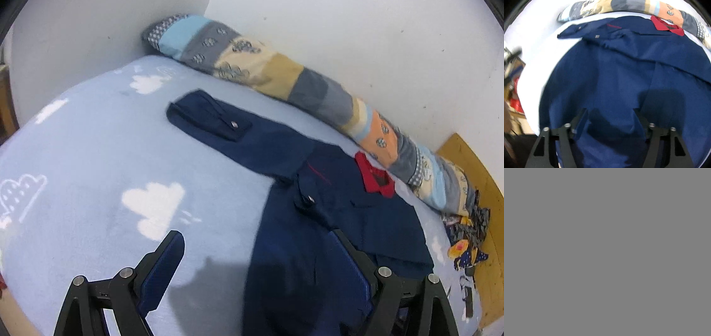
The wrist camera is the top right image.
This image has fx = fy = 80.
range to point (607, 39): 174 millimeters
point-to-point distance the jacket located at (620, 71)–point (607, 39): 103 millimeters
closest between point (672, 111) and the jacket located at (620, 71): Point (672, 111)
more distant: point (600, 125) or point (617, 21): Point (617, 21)
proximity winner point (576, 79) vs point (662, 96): Point (662, 96)
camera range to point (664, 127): 88 millimeters
